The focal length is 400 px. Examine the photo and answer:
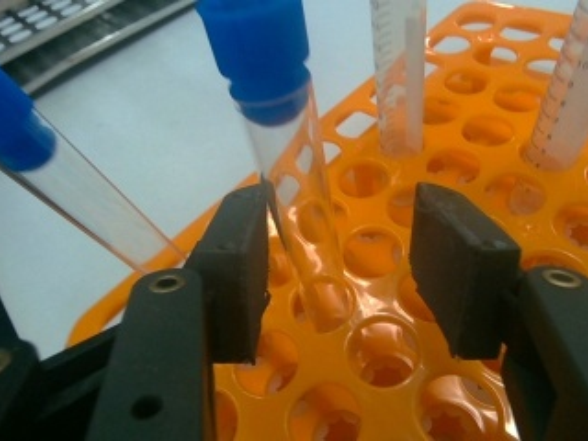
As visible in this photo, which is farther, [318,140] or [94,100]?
[94,100]

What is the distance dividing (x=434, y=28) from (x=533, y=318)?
175mm

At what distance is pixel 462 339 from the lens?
75 mm

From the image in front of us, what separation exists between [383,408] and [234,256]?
2.22 inches

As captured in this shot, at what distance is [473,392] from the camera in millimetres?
96

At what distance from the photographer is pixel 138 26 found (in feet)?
1.219

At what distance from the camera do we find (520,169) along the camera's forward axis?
130mm

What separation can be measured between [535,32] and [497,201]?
0.350 feet

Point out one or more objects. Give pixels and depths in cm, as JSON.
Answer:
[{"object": "blue-capped tube", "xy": [278, 120], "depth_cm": 6.8}, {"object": "orange rack", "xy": [587, 228], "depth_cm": 11.4}]

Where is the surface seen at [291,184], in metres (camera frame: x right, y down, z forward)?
(0.000, -0.006, 0.072)

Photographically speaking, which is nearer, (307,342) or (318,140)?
(318,140)

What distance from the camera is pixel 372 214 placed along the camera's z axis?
0.433 ft

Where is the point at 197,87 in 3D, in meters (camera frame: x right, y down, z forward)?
(-0.072, -0.101, 0.305)

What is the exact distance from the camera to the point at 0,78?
7.7cm

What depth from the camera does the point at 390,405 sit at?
0.316 ft

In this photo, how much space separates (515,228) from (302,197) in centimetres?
7.7

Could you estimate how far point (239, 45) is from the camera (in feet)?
0.187

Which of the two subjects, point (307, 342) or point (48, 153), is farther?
point (307, 342)
